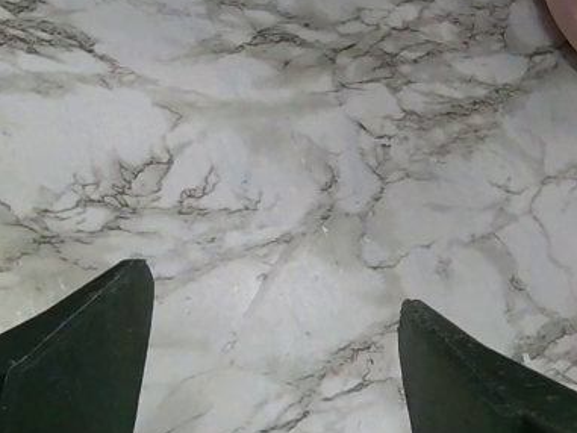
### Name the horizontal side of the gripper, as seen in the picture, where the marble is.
right

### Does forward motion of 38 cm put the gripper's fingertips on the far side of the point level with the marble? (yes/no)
yes

